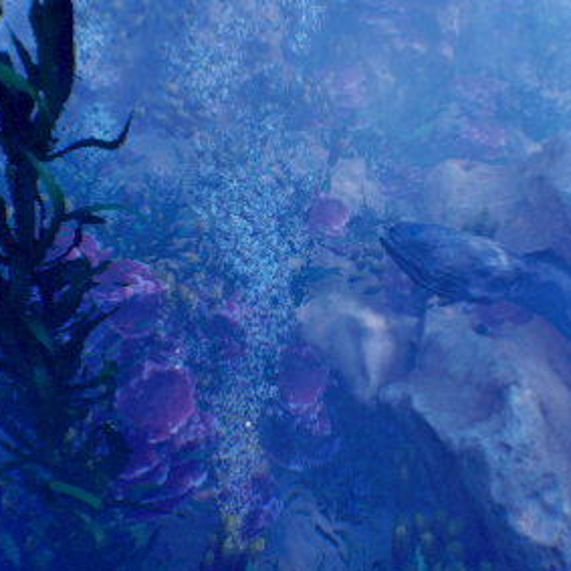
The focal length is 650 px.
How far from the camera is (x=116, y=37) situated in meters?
9.96

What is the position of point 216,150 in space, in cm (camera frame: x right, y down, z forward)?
(-110, -223, 1037)

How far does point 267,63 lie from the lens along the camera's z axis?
11178 mm

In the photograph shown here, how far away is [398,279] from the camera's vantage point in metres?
9.56

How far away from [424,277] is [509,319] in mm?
2022

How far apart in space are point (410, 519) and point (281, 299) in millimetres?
3005

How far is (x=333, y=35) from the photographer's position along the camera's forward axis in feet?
39.8

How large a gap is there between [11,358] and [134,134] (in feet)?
23.1

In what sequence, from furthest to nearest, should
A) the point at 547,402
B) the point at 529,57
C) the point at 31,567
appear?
the point at 529,57
the point at 547,402
the point at 31,567

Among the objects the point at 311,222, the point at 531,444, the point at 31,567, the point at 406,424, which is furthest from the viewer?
the point at 311,222

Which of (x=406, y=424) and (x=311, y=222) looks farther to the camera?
(x=311, y=222)

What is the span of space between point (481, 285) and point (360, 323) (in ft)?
6.42

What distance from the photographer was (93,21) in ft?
31.3

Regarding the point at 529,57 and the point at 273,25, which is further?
the point at 529,57

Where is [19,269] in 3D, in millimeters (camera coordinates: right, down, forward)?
(-1414, -102, 3514)

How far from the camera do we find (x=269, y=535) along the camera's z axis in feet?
23.4

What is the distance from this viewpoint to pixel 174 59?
1055 centimetres

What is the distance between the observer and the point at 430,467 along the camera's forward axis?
771 centimetres

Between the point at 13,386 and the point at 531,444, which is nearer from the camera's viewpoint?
the point at 13,386

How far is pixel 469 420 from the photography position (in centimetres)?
695

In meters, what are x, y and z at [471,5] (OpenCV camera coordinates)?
(3.74, -5.65, 12.34)

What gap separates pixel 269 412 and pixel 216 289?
1675 millimetres

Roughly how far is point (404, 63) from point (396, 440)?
777 cm
